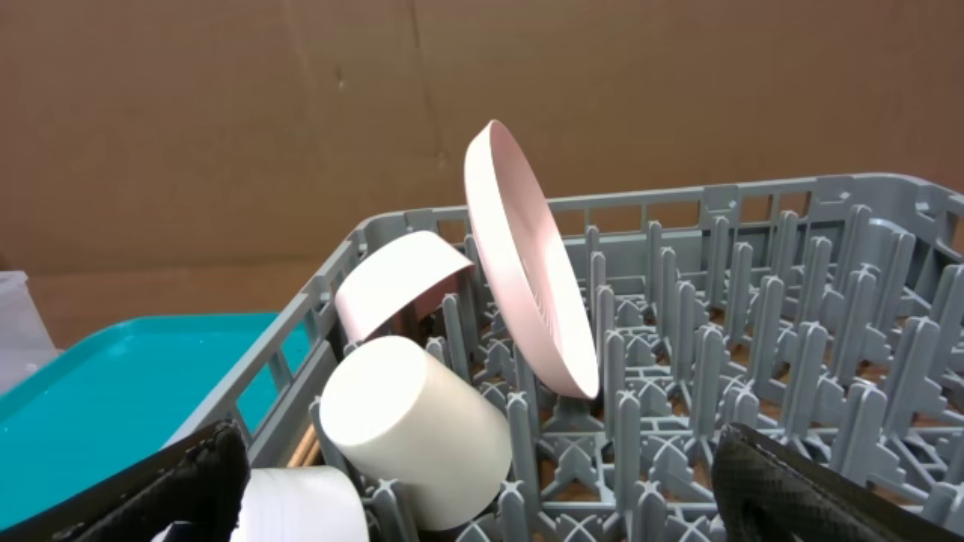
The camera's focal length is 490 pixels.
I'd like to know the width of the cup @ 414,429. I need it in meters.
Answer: Around 0.060 m across.
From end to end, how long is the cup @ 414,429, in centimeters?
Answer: I'd say 10.0 cm.
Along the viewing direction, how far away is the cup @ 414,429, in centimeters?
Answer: Approximately 21.1 cm.
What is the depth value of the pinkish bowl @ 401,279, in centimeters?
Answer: Maybe 34.7 cm.
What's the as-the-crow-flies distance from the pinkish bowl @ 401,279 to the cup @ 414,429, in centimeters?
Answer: Approximately 15.2 cm.
